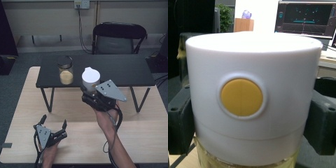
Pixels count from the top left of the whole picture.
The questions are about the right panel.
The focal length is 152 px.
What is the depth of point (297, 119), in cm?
6.5
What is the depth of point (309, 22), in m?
1.555
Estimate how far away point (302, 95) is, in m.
0.062
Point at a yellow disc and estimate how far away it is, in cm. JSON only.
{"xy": [241, 96], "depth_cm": 5.6}
